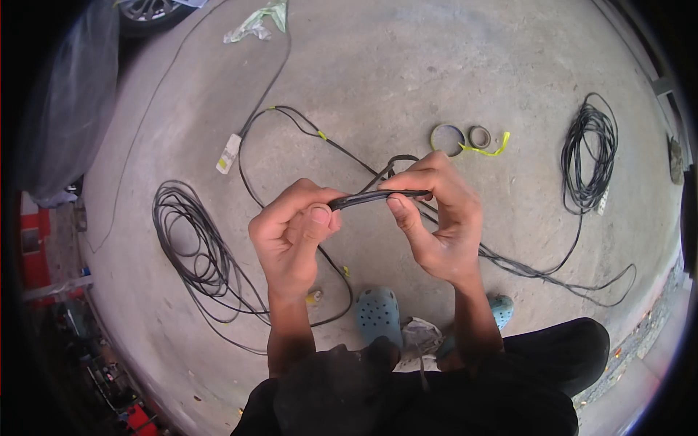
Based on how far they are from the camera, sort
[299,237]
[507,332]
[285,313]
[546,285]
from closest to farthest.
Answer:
[299,237] < [285,313] < [546,285] < [507,332]

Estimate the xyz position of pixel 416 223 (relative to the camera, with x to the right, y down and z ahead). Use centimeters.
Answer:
(5.1, 0.0, 18.3)

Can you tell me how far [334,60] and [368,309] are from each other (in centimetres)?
64.0

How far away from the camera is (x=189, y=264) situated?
0.634 metres

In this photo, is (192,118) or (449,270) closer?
(449,270)

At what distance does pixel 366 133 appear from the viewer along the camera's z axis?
19.28 inches

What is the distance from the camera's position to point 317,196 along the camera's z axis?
0.553 ft

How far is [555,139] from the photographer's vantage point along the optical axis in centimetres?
38.8

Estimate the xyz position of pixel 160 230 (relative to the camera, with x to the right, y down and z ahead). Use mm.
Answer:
(-766, 31, 630)

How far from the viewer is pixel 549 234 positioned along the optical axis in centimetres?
45.2

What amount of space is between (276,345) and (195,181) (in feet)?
1.953

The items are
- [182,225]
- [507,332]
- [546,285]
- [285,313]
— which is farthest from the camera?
[182,225]

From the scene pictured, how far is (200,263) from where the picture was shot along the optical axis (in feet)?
2.049

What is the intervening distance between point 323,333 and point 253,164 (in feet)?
1.713

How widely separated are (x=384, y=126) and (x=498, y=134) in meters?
0.282

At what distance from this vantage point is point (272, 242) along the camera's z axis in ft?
0.588

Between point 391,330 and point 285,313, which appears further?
point 391,330

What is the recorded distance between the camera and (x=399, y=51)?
1.428 ft

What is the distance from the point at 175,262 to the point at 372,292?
0.757 m

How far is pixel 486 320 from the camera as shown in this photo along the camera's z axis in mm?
252

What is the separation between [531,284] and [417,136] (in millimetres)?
539

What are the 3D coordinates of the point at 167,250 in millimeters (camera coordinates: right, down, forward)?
(-744, 112, 651)
